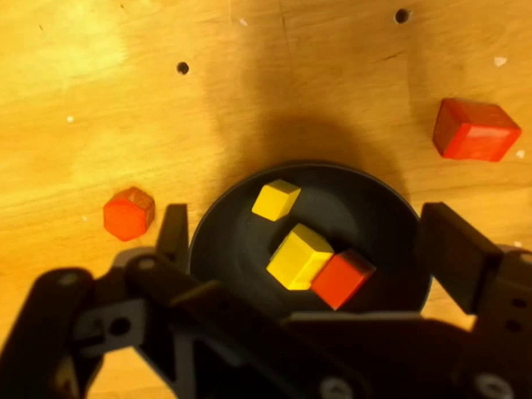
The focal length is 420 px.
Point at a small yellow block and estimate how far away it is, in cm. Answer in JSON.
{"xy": [275, 203], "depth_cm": 31.3}
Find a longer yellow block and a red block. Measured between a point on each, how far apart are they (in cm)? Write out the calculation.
Longer yellow block: at (297, 260), depth ~ 31.8 cm
Red block: at (339, 281), depth ~ 31.7 cm
Offset in the image plane ~ 3.5 cm
Depth offset = 31.8 - 31.7 = 0.1 cm
Distance = sqrt(offset in the image plane**2 + depth offset**2) = sqrt(3.5**2 + 0.1**2) = 3.5 cm
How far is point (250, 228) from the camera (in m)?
0.348
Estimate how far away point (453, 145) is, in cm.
28.5
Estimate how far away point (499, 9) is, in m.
0.282
